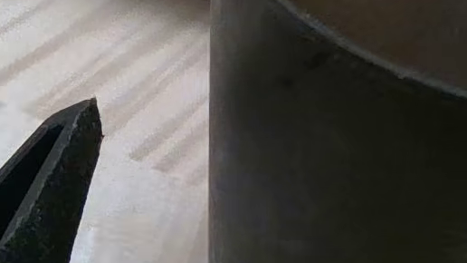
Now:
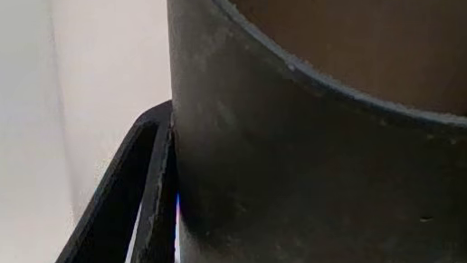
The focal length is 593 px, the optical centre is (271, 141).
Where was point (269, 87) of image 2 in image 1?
on the gripper
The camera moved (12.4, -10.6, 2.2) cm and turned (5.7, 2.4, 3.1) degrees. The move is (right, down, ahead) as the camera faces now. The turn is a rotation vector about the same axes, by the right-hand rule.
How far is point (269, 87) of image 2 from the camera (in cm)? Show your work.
Same point in image 1: it moves with the camera, so can't triangulate
Depth ≈ 8.8 cm
